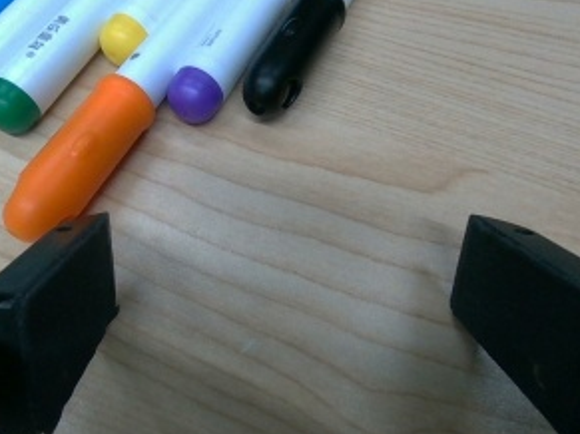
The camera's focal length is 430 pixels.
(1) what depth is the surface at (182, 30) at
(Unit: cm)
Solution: ~12.2 cm
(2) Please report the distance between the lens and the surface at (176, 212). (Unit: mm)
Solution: ~112 mm
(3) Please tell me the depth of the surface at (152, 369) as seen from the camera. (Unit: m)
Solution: ~0.093 m
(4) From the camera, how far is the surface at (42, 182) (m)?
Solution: ~0.095 m
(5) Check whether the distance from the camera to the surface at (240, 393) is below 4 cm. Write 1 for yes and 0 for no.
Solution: 0
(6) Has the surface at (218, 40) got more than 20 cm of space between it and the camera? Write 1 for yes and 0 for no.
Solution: 0
